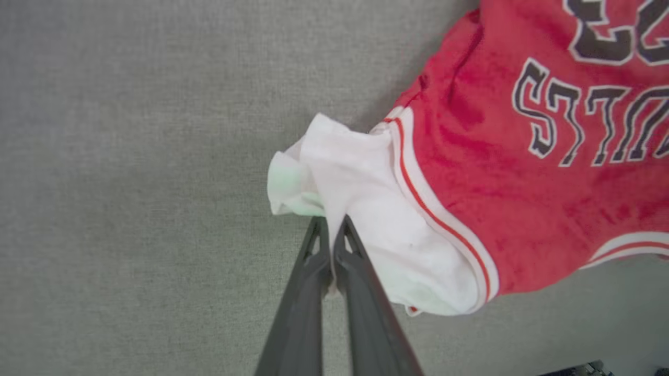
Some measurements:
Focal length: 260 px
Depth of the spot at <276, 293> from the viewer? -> About 0.173 m
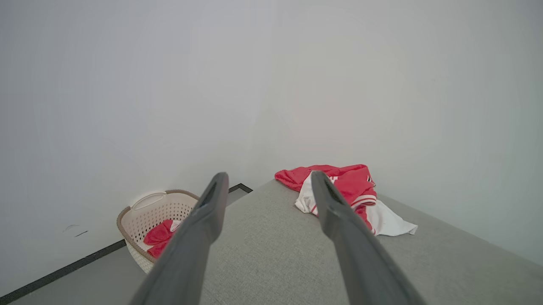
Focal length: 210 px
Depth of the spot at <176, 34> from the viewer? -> About 0.541 m
